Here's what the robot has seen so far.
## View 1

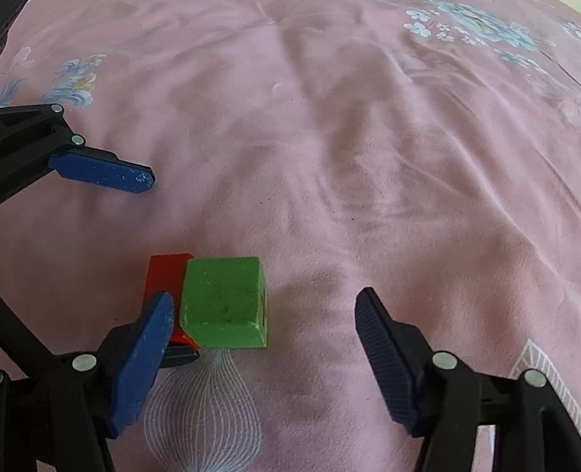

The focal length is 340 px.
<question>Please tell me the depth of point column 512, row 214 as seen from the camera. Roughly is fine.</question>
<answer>Looks like 17 centimetres.</answer>
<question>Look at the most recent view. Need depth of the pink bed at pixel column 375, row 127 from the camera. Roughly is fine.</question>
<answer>Depth: 21 centimetres.</answer>
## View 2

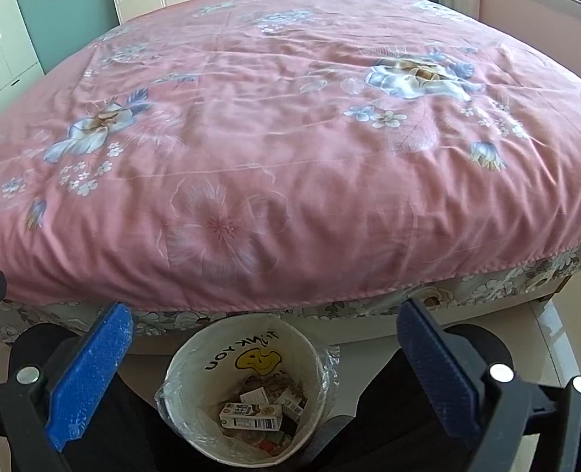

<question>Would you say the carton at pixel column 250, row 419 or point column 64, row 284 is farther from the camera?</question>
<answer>I think the carton at pixel column 250, row 419.</answer>
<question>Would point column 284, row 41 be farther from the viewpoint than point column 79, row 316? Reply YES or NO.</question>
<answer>YES</answer>
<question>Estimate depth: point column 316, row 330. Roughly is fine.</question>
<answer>Point column 316, row 330 sits about 62 centimetres away.</answer>
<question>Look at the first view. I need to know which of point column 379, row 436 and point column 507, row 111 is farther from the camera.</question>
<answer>Point column 507, row 111, by depth.</answer>
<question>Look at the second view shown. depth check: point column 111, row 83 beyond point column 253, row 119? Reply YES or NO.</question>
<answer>YES</answer>
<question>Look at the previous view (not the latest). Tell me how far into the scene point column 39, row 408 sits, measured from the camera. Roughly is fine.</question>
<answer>Maybe 6 centimetres.</answer>
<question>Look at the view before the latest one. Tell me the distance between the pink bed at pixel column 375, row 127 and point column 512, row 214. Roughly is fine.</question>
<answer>The distance is about 11 centimetres.</answer>
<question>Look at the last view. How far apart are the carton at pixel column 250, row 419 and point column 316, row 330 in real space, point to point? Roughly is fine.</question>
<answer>Close to 23 centimetres.</answer>
